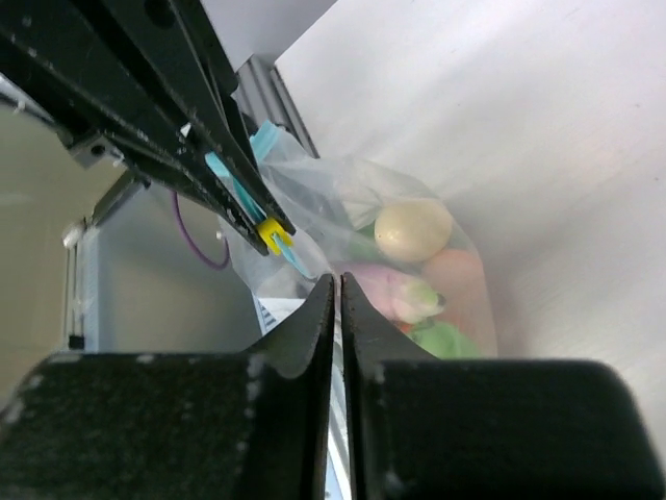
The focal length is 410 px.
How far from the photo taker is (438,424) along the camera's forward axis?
34mm

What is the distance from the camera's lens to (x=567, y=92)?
373 millimetres

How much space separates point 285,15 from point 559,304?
605 mm

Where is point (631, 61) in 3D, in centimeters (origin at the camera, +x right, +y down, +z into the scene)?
(25.6, -16.7, 35.1)

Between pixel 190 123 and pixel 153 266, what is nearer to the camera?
pixel 190 123

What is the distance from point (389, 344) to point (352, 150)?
446mm

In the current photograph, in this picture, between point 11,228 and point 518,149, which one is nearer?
point 518,149

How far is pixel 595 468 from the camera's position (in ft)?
0.10

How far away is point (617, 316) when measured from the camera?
291mm

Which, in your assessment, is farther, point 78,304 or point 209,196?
point 78,304

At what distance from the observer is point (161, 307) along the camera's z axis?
610 millimetres

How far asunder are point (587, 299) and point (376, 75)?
0.38m

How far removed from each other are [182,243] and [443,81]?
0.45 meters

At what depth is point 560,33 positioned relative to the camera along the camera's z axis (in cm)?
39.9

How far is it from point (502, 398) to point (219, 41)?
196 millimetres

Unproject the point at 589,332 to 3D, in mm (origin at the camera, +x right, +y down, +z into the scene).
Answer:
(186, 59, 297)

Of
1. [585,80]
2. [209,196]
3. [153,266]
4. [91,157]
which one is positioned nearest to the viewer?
[209,196]

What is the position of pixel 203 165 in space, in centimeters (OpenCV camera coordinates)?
(-4.9, -3.2, 14.9)

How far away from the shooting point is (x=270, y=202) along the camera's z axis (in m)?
0.16

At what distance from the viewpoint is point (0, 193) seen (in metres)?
1.04

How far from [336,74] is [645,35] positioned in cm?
35.9

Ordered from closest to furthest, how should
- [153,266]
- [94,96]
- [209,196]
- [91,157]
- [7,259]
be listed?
[94,96]
[209,196]
[91,157]
[153,266]
[7,259]

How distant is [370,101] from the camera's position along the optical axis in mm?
517
